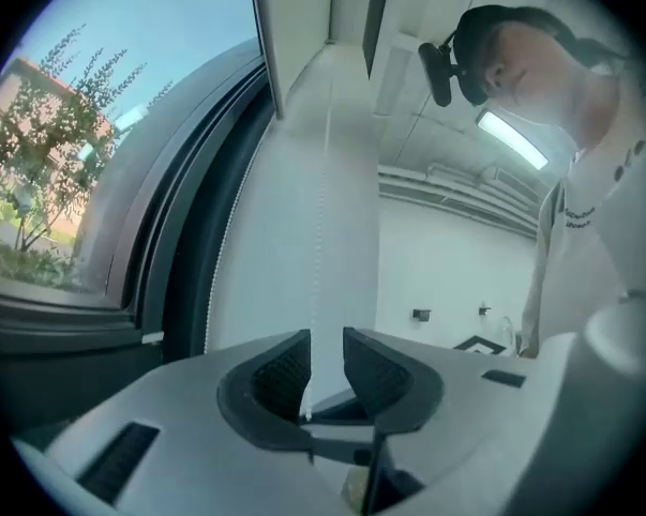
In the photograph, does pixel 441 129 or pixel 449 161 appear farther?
pixel 449 161

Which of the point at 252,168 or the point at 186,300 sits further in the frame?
the point at 252,168

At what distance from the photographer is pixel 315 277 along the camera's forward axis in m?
0.211

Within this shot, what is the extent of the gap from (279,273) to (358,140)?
0.282 meters

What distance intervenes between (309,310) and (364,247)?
11.3cm

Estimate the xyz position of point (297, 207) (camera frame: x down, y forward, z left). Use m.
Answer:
(-0.076, 0.233, 0.039)

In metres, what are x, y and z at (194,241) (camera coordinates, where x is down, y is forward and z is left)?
(-0.021, 0.184, 0.173)

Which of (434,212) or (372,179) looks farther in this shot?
(434,212)

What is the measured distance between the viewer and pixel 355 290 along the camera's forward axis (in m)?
0.207

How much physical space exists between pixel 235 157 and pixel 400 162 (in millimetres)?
2143

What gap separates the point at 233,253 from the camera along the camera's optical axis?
219mm

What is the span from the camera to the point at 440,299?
5.498 ft

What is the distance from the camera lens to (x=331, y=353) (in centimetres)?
19.0

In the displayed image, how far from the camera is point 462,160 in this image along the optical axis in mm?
1407

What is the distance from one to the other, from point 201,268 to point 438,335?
2.239 m

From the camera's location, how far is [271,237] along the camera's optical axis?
0.733ft

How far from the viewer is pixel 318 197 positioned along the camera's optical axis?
0.775 feet
